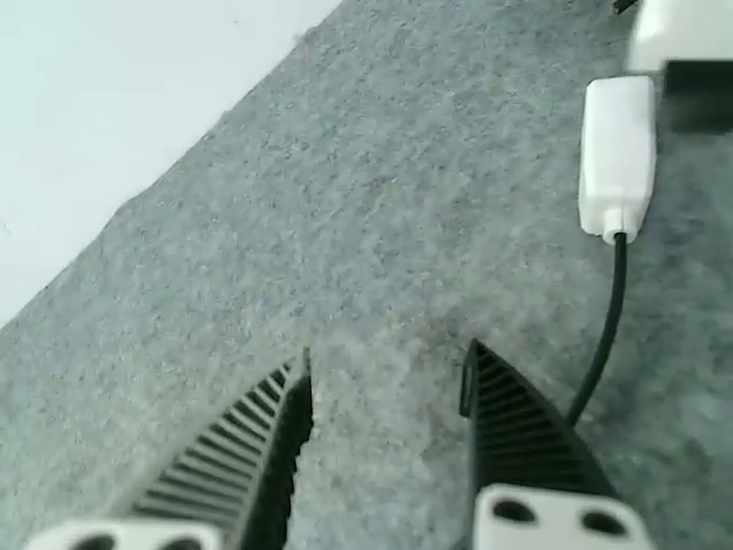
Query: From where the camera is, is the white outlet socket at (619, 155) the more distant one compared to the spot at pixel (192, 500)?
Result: yes
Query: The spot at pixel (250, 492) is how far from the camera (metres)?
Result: Depth: 0.082 metres.
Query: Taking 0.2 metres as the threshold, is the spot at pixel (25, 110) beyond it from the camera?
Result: yes
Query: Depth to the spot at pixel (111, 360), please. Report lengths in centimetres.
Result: The camera is 30.8 centimetres from the spot at pixel (111, 360).
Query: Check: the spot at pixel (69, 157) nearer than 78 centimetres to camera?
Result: yes
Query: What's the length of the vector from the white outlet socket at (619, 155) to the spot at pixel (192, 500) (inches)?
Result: The distance is about 6.3 inches.
